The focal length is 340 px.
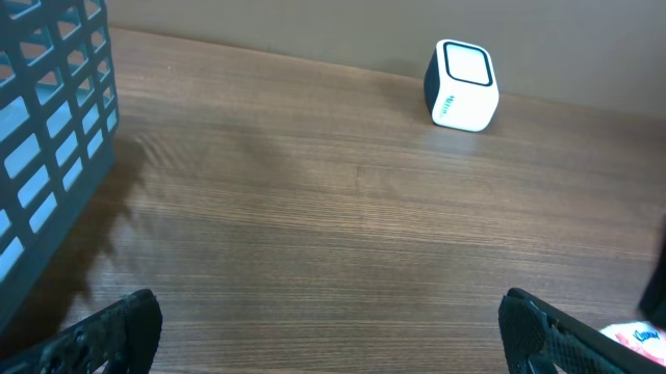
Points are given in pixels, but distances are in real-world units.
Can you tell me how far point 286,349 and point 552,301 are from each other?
238 millimetres

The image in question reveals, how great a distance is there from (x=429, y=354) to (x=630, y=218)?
0.360 metres

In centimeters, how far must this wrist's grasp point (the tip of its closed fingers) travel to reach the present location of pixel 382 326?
17.4

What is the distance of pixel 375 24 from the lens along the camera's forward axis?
55.0 cm

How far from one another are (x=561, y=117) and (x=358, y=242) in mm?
526

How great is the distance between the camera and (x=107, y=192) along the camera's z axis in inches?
11.35

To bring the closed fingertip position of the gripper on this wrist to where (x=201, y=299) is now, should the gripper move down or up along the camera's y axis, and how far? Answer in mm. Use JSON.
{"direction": "down", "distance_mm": 45}

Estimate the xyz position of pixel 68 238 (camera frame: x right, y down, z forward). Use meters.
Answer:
(-0.199, 0.038, 0.250)

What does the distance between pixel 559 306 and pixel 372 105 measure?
1.110ft

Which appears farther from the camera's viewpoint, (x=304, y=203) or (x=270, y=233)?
(x=304, y=203)

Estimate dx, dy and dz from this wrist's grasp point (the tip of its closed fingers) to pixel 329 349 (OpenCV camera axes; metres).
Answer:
(-0.002, 0.077, 0.135)

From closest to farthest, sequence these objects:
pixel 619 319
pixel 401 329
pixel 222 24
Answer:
pixel 401 329 < pixel 619 319 < pixel 222 24

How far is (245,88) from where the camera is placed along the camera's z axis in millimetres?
465

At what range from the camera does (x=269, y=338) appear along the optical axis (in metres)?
0.227

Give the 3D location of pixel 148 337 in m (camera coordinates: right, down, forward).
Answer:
(-0.049, 0.040, 0.089)

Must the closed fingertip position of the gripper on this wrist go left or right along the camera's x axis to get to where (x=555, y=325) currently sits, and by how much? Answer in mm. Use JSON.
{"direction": "right", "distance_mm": 49}

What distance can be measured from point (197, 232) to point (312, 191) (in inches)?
4.55

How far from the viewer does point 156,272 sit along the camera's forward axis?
24.5 cm

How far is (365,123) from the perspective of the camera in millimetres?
460

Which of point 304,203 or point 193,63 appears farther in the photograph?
point 193,63

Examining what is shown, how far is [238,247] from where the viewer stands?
0.276 metres

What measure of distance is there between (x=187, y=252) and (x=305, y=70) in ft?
1.236

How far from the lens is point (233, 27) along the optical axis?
547 mm

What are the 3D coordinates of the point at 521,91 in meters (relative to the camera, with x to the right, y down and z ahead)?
(0.360, -0.184, 0.644)

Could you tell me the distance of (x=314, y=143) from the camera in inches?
15.83

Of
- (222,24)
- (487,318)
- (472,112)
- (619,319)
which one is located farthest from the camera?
(222,24)

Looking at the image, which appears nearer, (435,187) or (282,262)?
(282,262)
